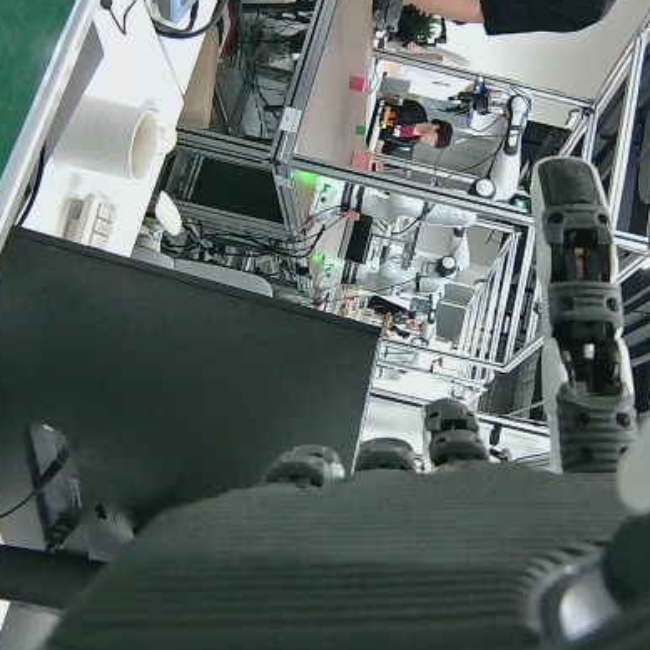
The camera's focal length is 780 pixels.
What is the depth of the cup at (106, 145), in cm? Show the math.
Actual size ≈ 7.9 cm
Edge pixels: (100, 171), (117, 103)
Apparent size = √((117 − 100)² + (171 − 103)²) = 70 px
Distance from the camera = focal length × actual size / apparent size = 780 × 7.9 / 70 = 88.0 cm
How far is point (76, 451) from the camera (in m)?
0.63
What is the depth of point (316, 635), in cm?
9.3
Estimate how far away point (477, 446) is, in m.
0.21
